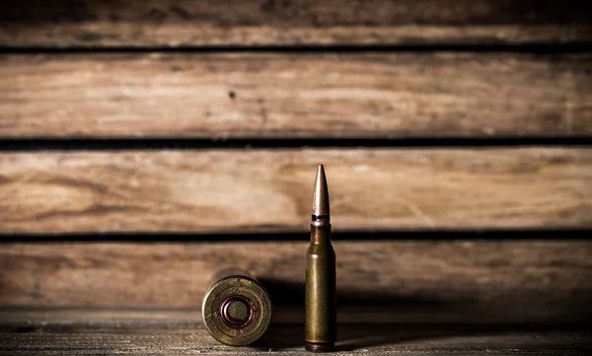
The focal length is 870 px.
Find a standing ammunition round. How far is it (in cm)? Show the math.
Location: (321, 275)
Edges: (321, 165), (321, 350)
Apparent size = 350 - 165 = 185 px
Real size: about 5.7 cm
Depth = focal length * real size / apparent size = 870 * 5.7 / 185 = 26.8 cm
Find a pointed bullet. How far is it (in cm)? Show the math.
Location: (321, 194)
Edges: (321, 165), (321, 216)
Apparent size = 216 - 165 = 51 px
Real size: about 1.6 cm
Depth = focal length * real size / apparent size = 870 * 1.6 / 51 = 27.3 cm
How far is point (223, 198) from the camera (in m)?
0.31
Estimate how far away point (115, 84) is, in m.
0.31
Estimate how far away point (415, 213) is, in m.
0.31
